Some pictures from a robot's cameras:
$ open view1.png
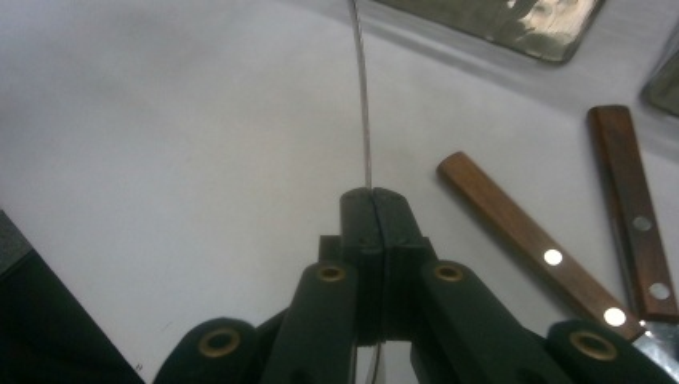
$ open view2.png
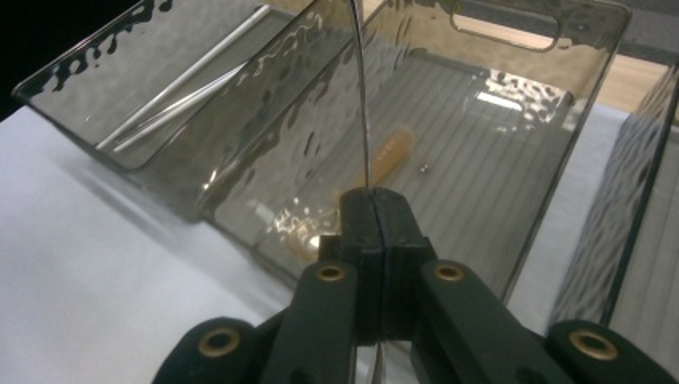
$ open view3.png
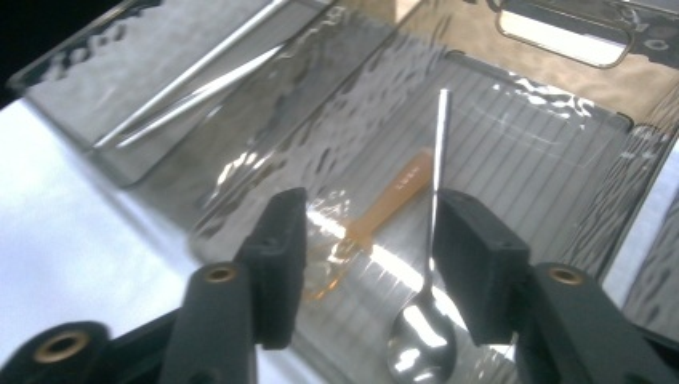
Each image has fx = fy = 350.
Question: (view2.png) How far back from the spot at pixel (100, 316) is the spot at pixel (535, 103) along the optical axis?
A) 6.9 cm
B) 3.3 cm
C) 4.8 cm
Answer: C)

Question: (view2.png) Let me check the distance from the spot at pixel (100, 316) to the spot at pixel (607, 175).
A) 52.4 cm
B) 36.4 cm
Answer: B)

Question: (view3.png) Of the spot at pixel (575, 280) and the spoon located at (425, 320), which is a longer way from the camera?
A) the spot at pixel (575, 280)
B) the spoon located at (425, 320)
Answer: B)

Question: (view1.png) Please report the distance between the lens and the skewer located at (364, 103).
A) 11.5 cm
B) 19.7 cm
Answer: B)

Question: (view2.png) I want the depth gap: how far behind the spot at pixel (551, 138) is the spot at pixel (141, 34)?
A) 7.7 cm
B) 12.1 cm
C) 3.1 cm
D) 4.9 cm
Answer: D)

